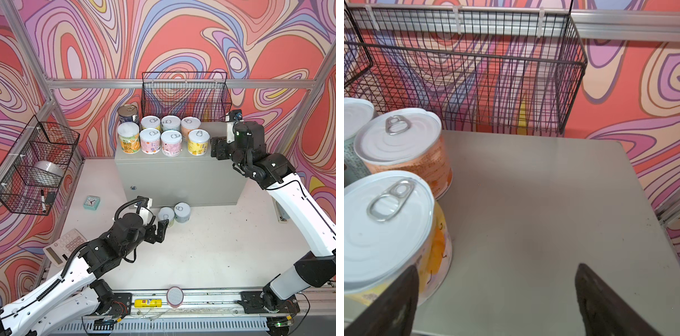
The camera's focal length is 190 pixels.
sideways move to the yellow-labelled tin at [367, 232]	7 centimetres to the left
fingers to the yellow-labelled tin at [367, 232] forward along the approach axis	2 centimetres
